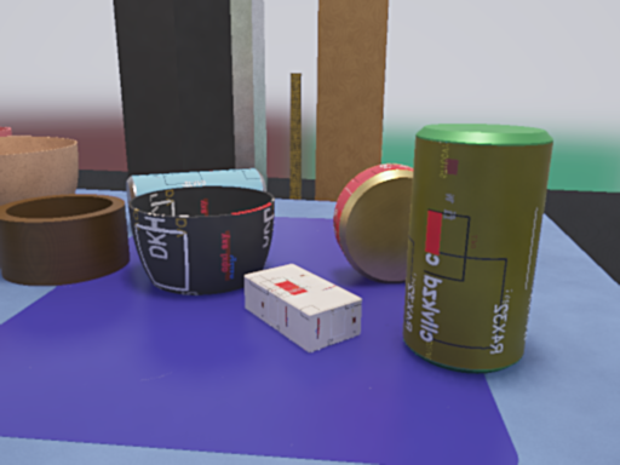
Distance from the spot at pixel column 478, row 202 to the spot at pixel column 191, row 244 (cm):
19 cm
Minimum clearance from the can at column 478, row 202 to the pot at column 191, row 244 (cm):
11 cm
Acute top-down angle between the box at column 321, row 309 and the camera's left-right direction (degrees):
54 degrees
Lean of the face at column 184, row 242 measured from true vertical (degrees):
4 degrees
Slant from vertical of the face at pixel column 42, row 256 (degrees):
0 degrees
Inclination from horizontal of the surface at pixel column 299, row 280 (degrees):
0 degrees
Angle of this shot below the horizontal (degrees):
16 degrees
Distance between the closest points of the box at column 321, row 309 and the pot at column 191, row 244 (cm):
2 cm
